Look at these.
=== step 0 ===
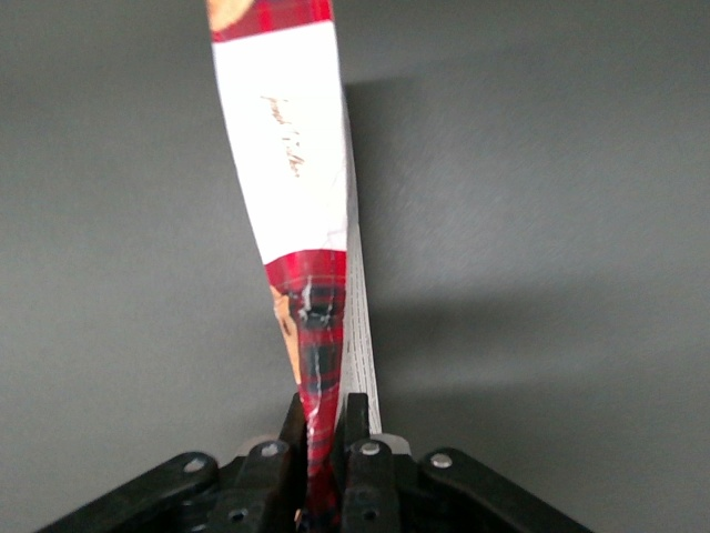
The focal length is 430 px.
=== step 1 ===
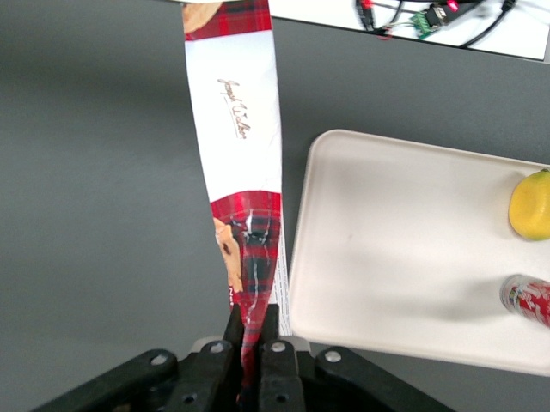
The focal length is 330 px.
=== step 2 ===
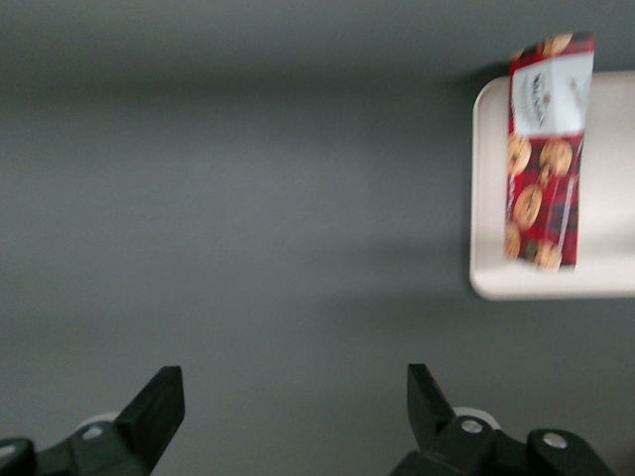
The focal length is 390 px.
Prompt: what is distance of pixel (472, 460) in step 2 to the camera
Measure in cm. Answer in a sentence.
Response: The camera sees pixel (472, 460) in step 2 at a depth of 8.8 centimetres.

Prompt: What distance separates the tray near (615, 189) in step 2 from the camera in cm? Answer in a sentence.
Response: The tray near (615, 189) in step 2 is at a depth of 47.7 centimetres.

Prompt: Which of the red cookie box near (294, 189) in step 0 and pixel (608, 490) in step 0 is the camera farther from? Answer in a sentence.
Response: Between the red cookie box near (294, 189) in step 0 and pixel (608, 490) in step 0, the greater distance from the camera belongs to pixel (608, 490) in step 0.

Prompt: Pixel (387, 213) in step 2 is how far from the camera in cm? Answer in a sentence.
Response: The camera sees pixel (387, 213) in step 2 at a depth of 49.1 centimetres.

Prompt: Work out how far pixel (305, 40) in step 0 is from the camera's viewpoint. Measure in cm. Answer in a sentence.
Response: Along the camera's viewing axis, pixel (305, 40) in step 0 is 9.5 centimetres out.

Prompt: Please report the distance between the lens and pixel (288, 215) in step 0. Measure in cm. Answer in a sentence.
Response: The distance from the camera to pixel (288, 215) in step 0 is 10.3 centimetres.

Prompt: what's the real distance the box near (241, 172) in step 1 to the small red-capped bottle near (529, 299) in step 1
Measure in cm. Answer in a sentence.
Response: The segment joining the box near (241, 172) in step 1 and the small red-capped bottle near (529, 299) in step 1 has a length of 40.6 centimetres.

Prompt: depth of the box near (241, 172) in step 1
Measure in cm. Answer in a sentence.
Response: The box near (241, 172) in step 1 appears at a camera distance of 13.0 centimetres.

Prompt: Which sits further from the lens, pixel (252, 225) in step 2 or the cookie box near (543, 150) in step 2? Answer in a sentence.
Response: Between the cookie box near (543, 150) in step 2 and pixel (252, 225) in step 2, the more distant from the lens is pixel (252, 225) in step 2.

